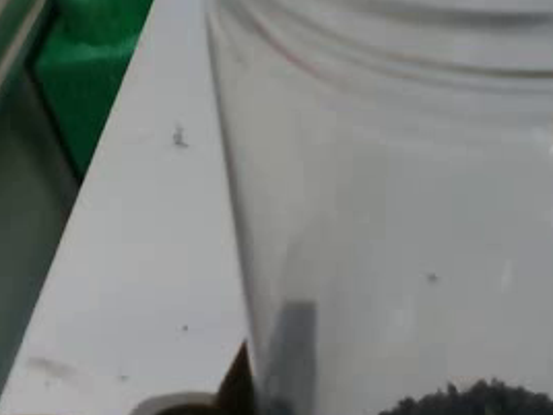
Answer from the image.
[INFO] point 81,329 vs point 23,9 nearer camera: point 81,329
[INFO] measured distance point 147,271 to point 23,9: 35.0 cm
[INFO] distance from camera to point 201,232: 48.5 cm
